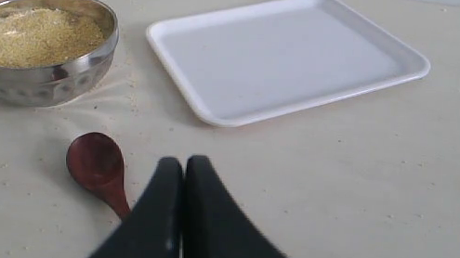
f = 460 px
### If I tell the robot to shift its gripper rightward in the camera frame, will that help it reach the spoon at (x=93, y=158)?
no

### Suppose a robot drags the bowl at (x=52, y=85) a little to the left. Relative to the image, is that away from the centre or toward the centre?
away from the centre

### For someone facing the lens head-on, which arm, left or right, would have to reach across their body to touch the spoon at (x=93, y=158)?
left

